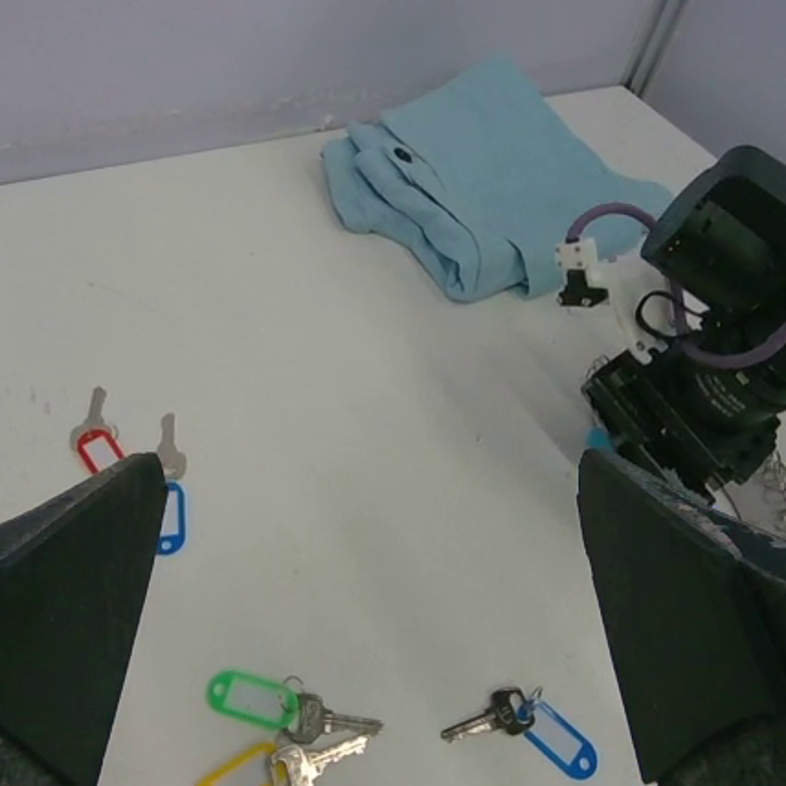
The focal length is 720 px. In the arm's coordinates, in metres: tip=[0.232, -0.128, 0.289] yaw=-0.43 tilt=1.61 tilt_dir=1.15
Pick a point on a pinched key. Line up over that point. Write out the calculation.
Pinched key: at (296, 766)
Going straight down, the gripper lands at: (296, 779)
Gap right in the picture ≈ 0.000 m
Gap up in the picture ≈ 0.005 m
Picture right, in the arm's axes = (cos(yaw), sin(yaw)) = (cos(-0.43), sin(-0.43)) = (0.909, -0.417)
Picture up, in the arm's axes = (-sin(yaw), cos(yaw)) = (0.417, 0.909)
Move = gap right * picture right + gap up * picture up = 0.000 * (0.909, -0.417) + 0.005 * (0.417, 0.909) = (0.002, 0.005) m
Goal = tip + move = (0.232, -0.128) + (0.002, 0.005) = (0.234, -0.123) m
Distance to move = sqrt(0.002^2 + 0.005^2) = 0.005 m
Lined up to begin with (within 0.02 m)? 0.005 < 0.02, so yes
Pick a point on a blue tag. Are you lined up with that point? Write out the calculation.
Blue tag: at (570, 750)
Going straight down, the gripper lands at: (296, 779)
Gap right in the picture ≈ 0.147 m
Gap up in the picture ≈ 0.018 m
Picture right, in the arm's axes = (cos(yaw), sin(yaw)) = (cos(-0.43), sin(-0.43)) = (0.909, -0.417)
Picture up, in the arm's axes = (-sin(yaw), cos(yaw)) = (0.417, 0.909)
Move = gap right * picture right + gap up * picture up = 0.147 * (0.909, -0.417) + 0.018 * (0.417, 0.909) = (0.141, -0.045) m
Goal = tip + move = (0.232, -0.128) + (0.141, -0.045) = (0.373, -0.173) m
Distance to move = sqrt(0.141^2 + (-0.045)^2) = 0.148 m
Lined up (within 0.02 m)? 0.148 >= 0.02, so no
